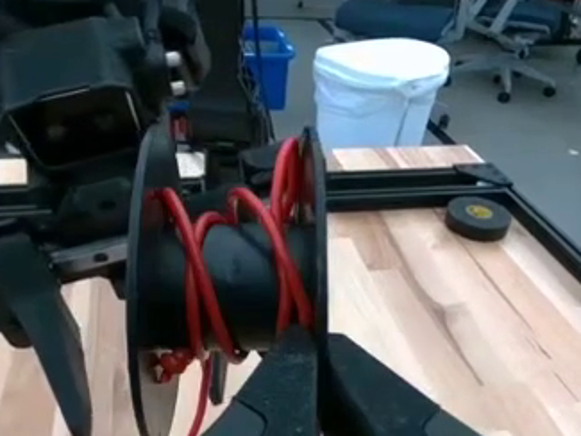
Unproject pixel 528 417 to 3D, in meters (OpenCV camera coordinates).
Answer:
(0.194, 0.164, 0.472)

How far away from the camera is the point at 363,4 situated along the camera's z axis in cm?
288.8

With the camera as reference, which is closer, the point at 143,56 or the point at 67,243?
the point at 143,56

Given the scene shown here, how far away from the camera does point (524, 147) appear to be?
2927 mm

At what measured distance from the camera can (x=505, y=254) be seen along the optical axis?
68.1cm

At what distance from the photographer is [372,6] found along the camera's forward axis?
286.8 cm

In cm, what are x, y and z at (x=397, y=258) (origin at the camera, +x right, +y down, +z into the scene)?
(12.0, 4.6, 65.8)

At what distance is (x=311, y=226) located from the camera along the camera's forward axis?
12.2cm

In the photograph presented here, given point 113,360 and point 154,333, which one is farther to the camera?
point 113,360

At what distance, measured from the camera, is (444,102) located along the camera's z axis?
340.2 cm

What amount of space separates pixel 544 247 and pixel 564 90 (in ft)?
11.188

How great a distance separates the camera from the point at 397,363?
20.28 inches

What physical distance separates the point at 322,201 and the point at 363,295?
48.9 cm

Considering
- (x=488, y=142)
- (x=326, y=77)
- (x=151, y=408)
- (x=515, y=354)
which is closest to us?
(x=151, y=408)

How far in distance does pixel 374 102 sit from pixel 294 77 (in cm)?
169.2

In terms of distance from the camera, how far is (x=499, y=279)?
25.00 inches

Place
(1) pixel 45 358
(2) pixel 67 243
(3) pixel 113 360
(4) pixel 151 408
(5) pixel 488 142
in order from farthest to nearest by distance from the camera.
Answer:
1. (5) pixel 488 142
2. (3) pixel 113 360
3. (2) pixel 67 243
4. (1) pixel 45 358
5. (4) pixel 151 408

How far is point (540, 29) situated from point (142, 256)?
12.527 feet

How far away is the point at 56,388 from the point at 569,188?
2.722 metres

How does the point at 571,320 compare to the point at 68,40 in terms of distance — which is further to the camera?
the point at 571,320

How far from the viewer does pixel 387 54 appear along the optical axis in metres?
1.907

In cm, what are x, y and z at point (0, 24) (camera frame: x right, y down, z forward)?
(-10.9, -7.2, 21.5)

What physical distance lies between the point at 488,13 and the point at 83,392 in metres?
3.622
